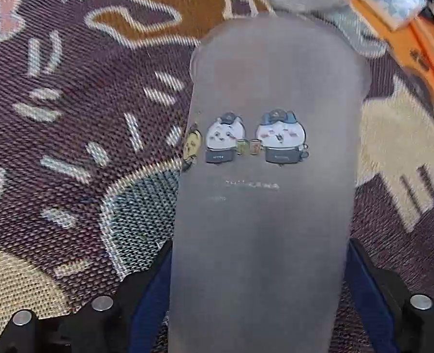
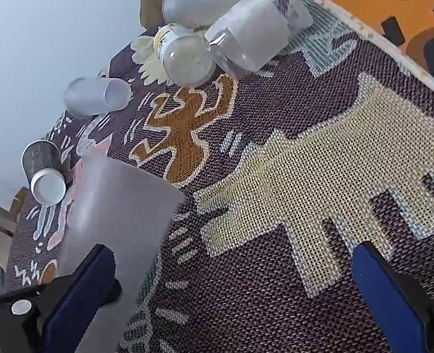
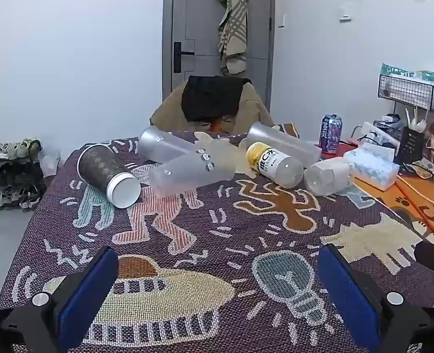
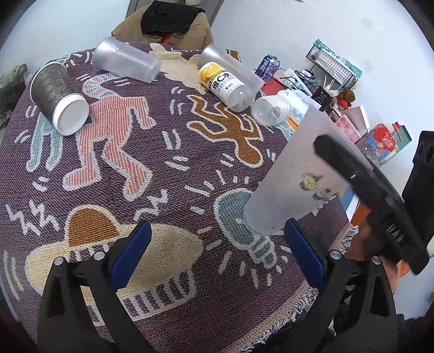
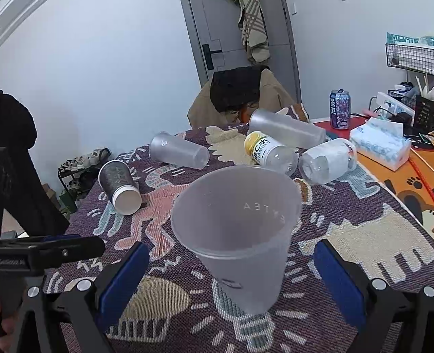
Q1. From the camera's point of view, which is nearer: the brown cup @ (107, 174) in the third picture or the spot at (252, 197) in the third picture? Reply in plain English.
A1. The brown cup @ (107, 174) in the third picture is in front.

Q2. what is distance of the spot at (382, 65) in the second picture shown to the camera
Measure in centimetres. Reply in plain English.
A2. About 18.9 cm from the camera.

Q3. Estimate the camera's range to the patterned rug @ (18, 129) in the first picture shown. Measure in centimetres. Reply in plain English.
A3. Roughly 14.6 cm from the viewpoint.

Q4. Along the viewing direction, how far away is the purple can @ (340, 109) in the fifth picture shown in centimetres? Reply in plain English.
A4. I'd estimate 49.8 cm.

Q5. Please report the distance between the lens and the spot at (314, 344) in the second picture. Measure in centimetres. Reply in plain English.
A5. Close to 13.7 cm.

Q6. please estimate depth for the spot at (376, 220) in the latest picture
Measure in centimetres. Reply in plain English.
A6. I'd estimate 24.7 cm.

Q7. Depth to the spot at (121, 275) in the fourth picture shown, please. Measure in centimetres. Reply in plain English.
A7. The camera is 6.3 cm from the spot at (121, 275) in the fourth picture shown.

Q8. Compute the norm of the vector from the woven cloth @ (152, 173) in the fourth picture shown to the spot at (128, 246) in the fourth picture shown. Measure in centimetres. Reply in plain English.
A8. About 13.5 cm, straight-line.

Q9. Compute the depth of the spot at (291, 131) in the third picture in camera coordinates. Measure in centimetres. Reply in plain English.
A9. Somewhere near 74.0 cm.

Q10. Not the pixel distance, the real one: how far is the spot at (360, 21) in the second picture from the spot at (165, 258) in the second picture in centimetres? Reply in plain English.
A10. Approximately 28.6 cm.

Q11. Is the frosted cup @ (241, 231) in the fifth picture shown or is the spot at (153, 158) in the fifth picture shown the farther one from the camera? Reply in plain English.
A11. It's the spot at (153, 158) in the fifth picture shown.

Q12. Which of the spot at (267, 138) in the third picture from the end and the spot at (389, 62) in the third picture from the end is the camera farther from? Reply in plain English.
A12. The spot at (389, 62) in the third picture from the end.

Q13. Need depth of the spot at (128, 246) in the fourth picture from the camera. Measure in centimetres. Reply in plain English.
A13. It's roughly 7.9 cm from the lens.

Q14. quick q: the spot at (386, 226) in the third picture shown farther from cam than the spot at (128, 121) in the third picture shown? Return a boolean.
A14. false

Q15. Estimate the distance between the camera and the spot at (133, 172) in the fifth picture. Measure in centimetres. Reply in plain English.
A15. Looks like 57.8 cm.

